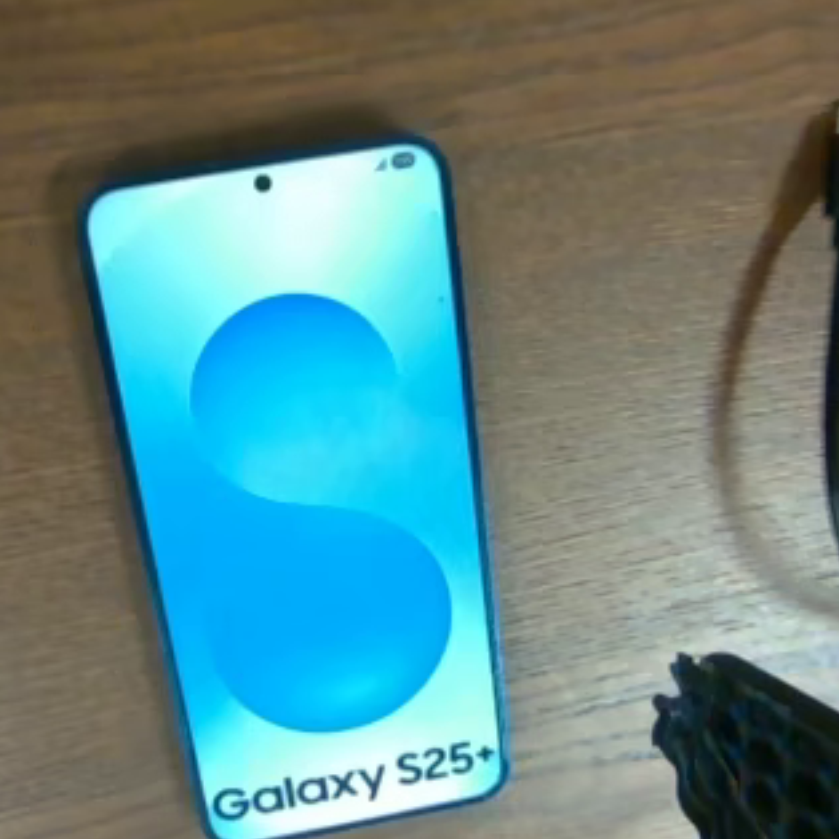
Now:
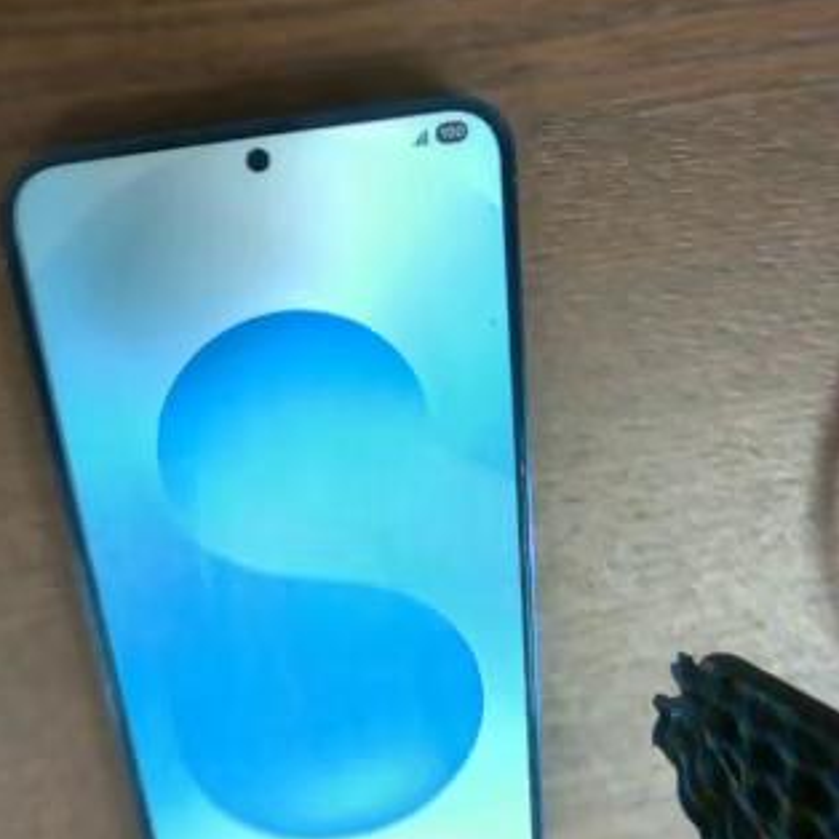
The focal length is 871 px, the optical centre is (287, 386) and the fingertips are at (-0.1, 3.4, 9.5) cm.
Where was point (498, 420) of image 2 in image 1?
[449, 377]
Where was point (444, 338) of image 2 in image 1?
[405, 313]
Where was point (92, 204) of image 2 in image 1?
[143, 218]
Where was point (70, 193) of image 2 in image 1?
[128, 210]
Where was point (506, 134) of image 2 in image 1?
[443, 160]
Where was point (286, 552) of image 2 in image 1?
[293, 486]
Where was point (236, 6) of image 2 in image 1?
[244, 74]
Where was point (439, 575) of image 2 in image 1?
[411, 504]
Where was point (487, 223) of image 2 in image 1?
[432, 225]
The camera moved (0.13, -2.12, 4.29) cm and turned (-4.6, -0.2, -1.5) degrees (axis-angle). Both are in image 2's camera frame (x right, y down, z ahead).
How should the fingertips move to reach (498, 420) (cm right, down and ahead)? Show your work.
Same point in image 1: (449, 377)
Lens distortion: small
Corrected for the turn = (449, 377) rotated by (4.6, 0.2, 1.5) degrees = (454, 311)
Shift in y = 311 − 420 = -109 px
Pixels from centre = 311 − 386 = -75 px
Depth = (focal length × move down − pixels from centre × move ahead) ÷ shift = (871 × (-2.12) − (-75) × 4.29) ÷ (-109) = (-1846.52 − (-321.75)) ÷ (-109) = -1524.77 ÷ (-109) = 14.0 cm
Right of the camera = (x − centre x) × depth ÷ focal length = (498 − 287) × 14.0 ÷ 871 = 3.4 cm
Down from the camera = (y − centre y) × depth ÷ focal length = (420 − 386) × 14.0 ÷ 871 = 0.5 cm
Offset = (right, down, depth) − fingertips = (3.4, 0.5, 14.0) − (-0.1, 3.4, 9.5) = (3.5, -2.9, 4.5) cm
Between the fingers? no
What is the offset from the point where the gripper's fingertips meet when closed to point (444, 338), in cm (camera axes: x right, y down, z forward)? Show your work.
Same point in image 1: (405, 313)
Lens distortion: small
Corrected for the turn = (405, 313) rotated by (4.6, 0.2, 1.5) degrees = (412, 245)
Shift in y = 245 − 338 = -93 px
Pixels from centre = 245 − 386 = -141 px
Depth = (focal length × move down − pixels from centre × move ahead) ÷ shift = (871 × (-2.12) − (-141) × 4.29) ÷ (-93) = (-1846.52 − (-604.89)) ÷ (-93) = -1241.63 ÷ (-93) = 13.4 cm
Right of the camera = (x − centre x) × depth ÷ focal length = (444 − 287) × 13.4 ÷ 871 = 2.4 cm
Down from the camera = (y − centre y) × depth ÷ focal length = (338 − 386) × 13.4 ÷ 871 = -0.7 cm
Offset = (right, down, depth) − fingertips = (2.4, -0.7, 13.4) − (-0.1, 3.4, 9.5) = (2.5, -4.1, 3.9) cm
Between the fingers? no
